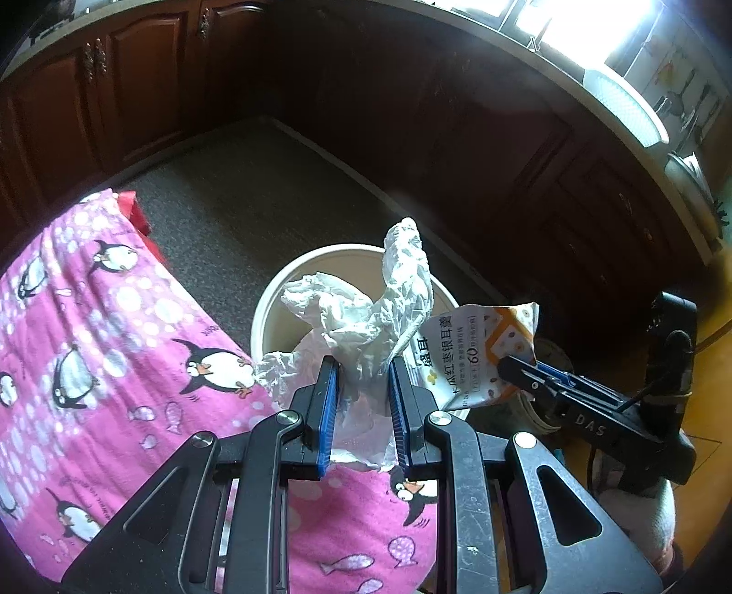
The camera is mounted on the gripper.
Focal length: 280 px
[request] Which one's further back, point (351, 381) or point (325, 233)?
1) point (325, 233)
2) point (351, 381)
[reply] 1
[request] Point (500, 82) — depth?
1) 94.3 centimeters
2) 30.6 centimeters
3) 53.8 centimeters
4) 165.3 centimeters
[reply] 3
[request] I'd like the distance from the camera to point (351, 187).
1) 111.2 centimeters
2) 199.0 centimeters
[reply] 1
